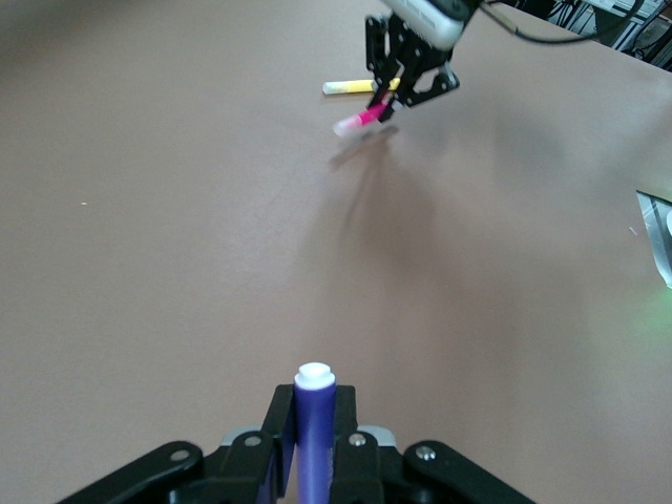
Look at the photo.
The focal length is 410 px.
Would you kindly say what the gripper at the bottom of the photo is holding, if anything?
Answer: A purple marker with a white end
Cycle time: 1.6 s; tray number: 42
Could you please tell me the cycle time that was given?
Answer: The cycle time given was 1.6 s.
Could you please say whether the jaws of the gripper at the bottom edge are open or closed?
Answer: The gripper is closed around an object.
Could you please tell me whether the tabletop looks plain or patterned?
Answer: Plain, with soft reflections
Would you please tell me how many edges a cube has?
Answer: A cube has 12 edges.
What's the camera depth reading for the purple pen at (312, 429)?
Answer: 14.8 centimeters
